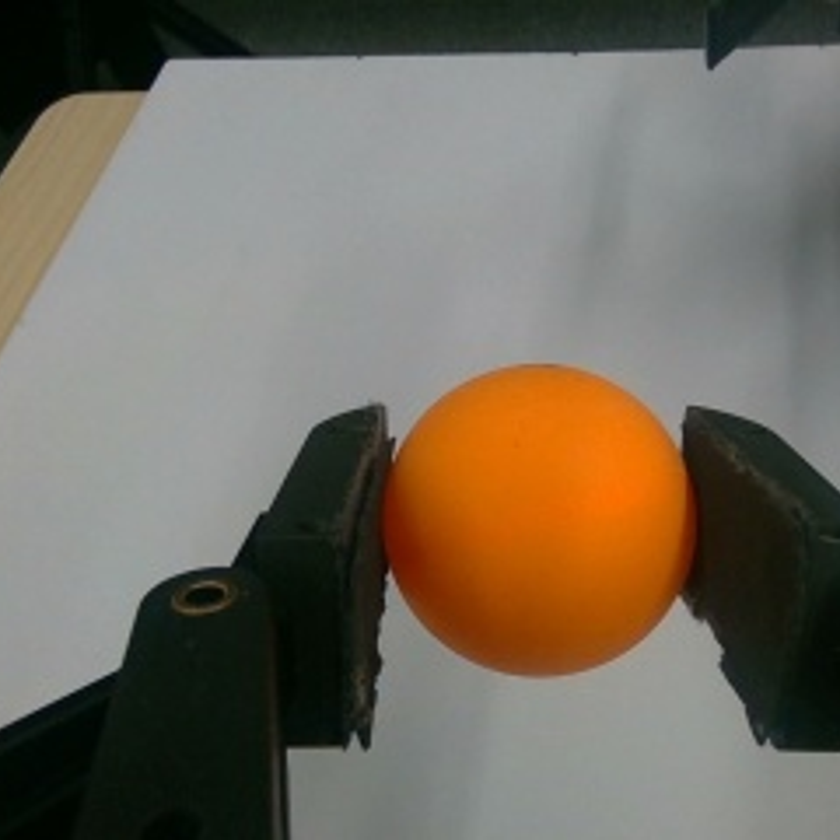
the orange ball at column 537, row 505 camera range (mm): 73
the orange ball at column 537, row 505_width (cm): 3.4
